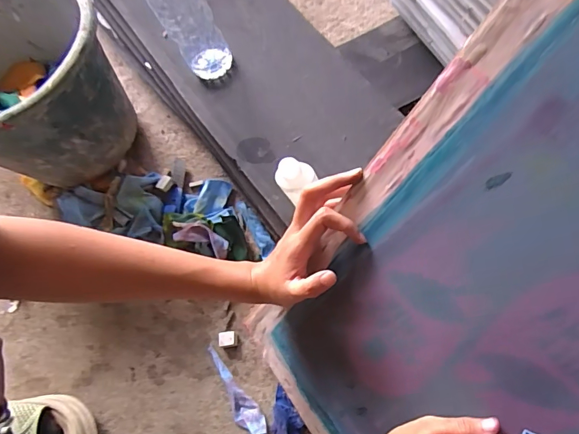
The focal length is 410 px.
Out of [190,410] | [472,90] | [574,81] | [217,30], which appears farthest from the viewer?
[217,30]

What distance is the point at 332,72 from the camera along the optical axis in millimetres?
523

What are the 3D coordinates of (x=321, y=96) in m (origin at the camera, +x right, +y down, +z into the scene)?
(0.044, -0.144, 0.512)

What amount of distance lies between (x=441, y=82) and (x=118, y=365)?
48.3 centimetres

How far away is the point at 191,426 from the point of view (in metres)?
0.477

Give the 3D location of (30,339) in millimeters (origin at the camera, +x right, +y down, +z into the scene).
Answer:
(-322, 159, 556)

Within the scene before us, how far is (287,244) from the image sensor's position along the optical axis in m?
0.361

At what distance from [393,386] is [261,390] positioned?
19.4 cm

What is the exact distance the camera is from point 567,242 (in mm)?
235

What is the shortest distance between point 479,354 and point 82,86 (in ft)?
1.628

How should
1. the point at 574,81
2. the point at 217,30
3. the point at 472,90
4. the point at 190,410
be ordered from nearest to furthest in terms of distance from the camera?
the point at 574,81 → the point at 472,90 → the point at 190,410 → the point at 217,30

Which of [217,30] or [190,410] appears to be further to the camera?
[217,30]

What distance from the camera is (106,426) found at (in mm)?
496

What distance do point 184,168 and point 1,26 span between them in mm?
272

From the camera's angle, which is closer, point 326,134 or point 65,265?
point 65,265

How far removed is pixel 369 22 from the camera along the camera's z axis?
660 mm

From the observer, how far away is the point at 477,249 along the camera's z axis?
0.276 metres

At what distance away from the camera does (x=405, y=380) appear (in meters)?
0.330

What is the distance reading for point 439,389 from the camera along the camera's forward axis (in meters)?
0.307

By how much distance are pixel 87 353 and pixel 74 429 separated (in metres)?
0.094

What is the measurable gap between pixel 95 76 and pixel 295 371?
1.342ft

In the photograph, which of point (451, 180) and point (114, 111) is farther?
point (114, 111)

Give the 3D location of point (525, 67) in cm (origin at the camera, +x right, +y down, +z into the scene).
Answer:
(14.6, -9.2, 24.3)
